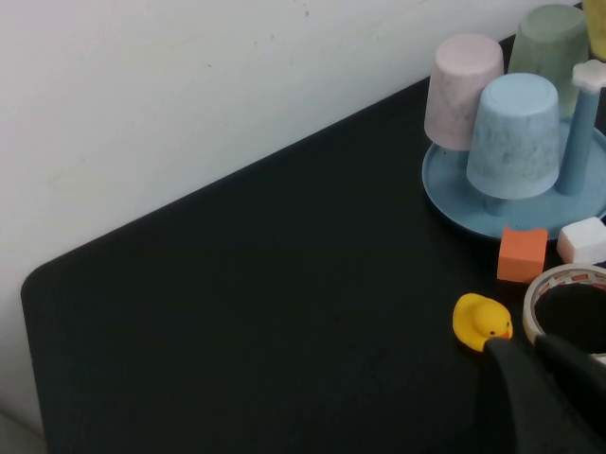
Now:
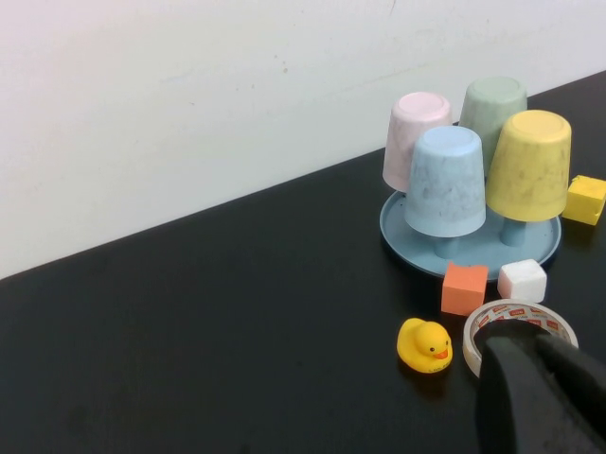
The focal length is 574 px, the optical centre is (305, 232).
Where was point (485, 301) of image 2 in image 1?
[545, 267]
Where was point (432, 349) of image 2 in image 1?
[492, 332]
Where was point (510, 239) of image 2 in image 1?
[569, 188]
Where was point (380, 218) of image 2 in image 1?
[421, 174]
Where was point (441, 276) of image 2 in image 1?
[496, 240]
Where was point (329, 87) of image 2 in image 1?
[357, 24]
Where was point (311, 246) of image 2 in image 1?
[352, 209]
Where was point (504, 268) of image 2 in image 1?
[564, 230]
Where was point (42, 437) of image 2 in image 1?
[105, 440]
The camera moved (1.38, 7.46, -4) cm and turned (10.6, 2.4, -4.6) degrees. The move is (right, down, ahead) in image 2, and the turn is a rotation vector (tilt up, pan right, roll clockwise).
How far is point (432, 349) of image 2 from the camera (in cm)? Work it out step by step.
In image 1: (492, 332)
Lens distortion: small
Corrected for the turn = (492, 332) rotated by (-10.6, -2.4, 4.6) degrees = (462, 459)
Parallax in y = 459 − 349 = 110 px
Pixels from centre = 459 − 232 = 227 px
Depth = (focal length × move down − pixels from centre × move ahead) / parallax = (574 × 7.46 − 227 × (-4)) / 110 = (4282.04 − (-908)) / 110 = 5190.04 / 110 = 47.2 cm
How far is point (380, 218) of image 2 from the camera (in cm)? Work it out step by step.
In image 1: (421, 174)
Lens distortion: small
Corrected for the turn = (421, 174) rotated by (-10.6, -2.4, 4.6) degrees = (396, 289)
Parallax in y = 289 − 218 = 71 px
Pixels from centre = 289 − 232 = 57 px
Depth = (focal length × move down − pixels from centre × move ahead) / parallax = (574 × 7.46 − 57 × (-4)) / 71 = (4282.04 − (-228)) / 71 = 4510.04 / 71 = 63.5 cm
